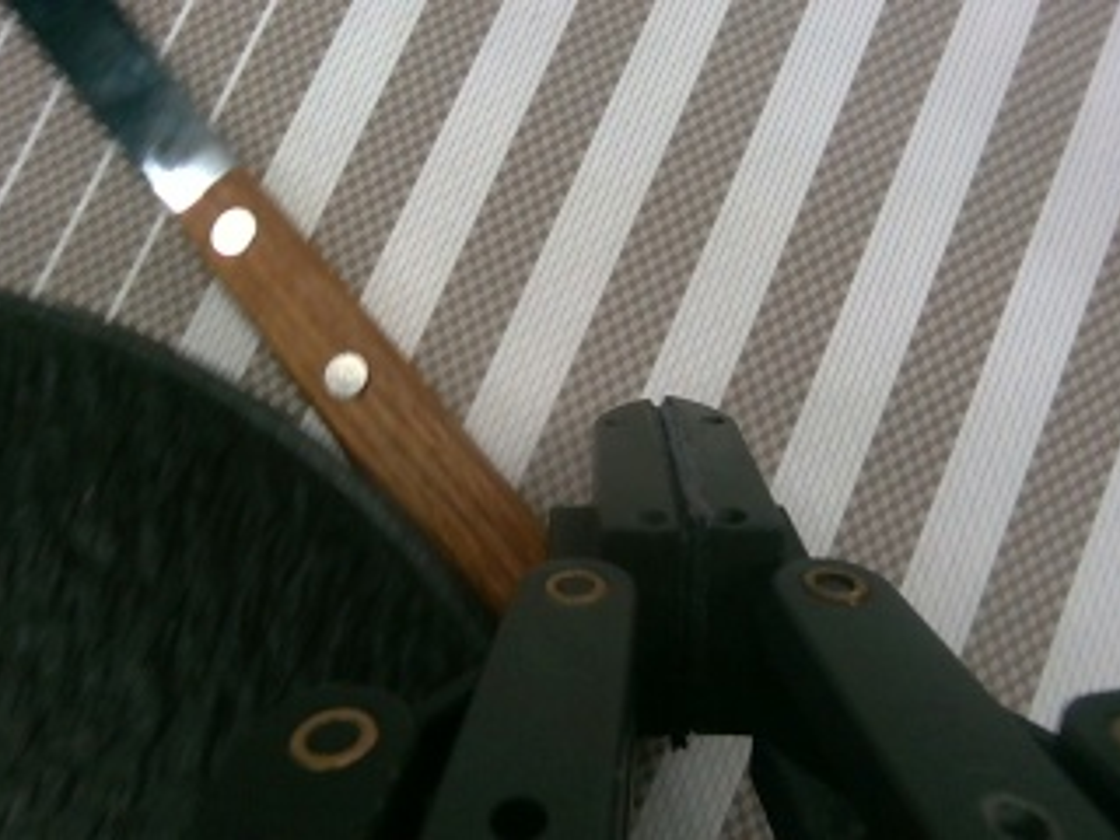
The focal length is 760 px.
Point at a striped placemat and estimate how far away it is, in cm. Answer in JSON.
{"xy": [904, 225], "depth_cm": 11.5}
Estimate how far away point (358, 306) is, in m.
0.11
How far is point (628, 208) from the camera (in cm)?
11.7
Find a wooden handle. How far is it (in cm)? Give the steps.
Location: (393, 428)
Opposite edges: (327, 422), (405, 357)
Span in pixels = √((405 - 327)² + (422 - 357)²) = 102 px
Physical span ≈ 1.4 cm
Distance from the camera = focal length × physical span / span in pixels = 760 × 1.4 / 102 = 10.4 cm
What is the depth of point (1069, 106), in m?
0.12
